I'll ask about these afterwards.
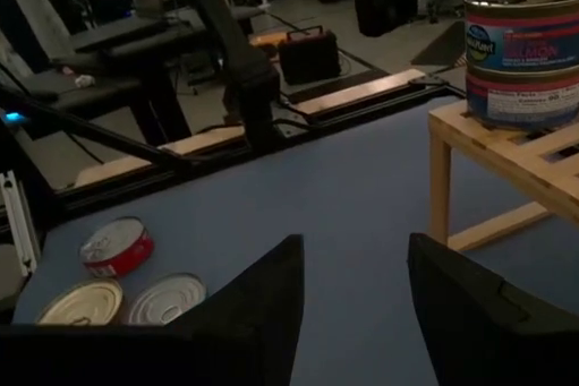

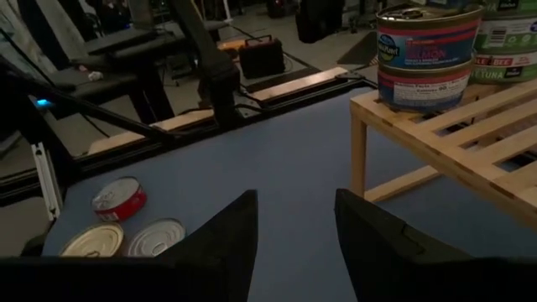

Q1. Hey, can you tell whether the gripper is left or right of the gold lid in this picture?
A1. Right

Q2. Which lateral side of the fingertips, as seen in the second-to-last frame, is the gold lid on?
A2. Left

